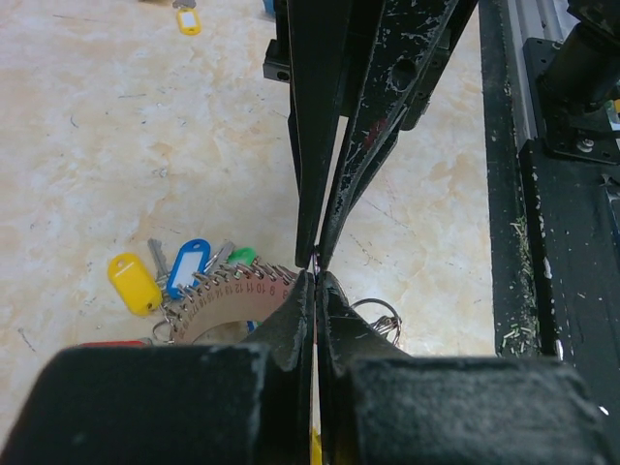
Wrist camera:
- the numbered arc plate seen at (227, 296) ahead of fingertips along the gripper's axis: 2 centimetres
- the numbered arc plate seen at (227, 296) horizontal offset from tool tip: Left by 5 centimetres
